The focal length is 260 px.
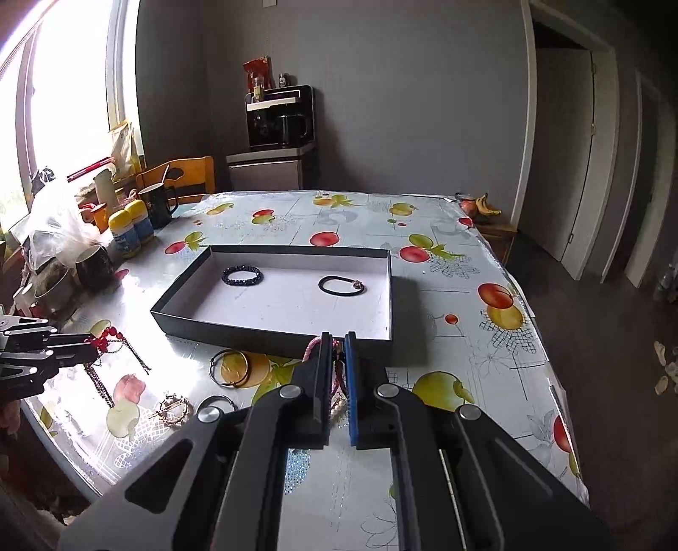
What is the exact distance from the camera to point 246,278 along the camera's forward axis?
38.9cm

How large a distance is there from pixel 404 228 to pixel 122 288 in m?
0.587

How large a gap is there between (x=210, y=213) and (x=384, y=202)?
1.549 feet

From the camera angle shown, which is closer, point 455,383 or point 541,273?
point 455,383

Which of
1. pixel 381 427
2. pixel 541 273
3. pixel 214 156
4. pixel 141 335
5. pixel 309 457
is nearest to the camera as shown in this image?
pixel 381 427

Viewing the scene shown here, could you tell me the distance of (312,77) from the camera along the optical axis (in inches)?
45.15

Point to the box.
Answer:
[383,296]

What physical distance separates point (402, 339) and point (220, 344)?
212 millimetres

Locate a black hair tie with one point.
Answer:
(340, 285)

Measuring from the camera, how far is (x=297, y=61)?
1091 millimetres

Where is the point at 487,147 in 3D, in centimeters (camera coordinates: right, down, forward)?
(89.4, -77.2, 120.5)

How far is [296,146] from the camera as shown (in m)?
1.187

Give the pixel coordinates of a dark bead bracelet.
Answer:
(242, 276)

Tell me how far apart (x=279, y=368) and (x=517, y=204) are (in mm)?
1741

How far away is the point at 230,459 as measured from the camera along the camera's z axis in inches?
2.19

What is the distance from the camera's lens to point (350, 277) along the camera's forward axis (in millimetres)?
379

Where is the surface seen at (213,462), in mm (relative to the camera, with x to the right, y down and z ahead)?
(-31, 46, 48)

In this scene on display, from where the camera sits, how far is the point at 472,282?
36.4 cm

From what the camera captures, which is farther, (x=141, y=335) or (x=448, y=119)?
(x=448, y=119)

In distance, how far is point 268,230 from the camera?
53.2cm
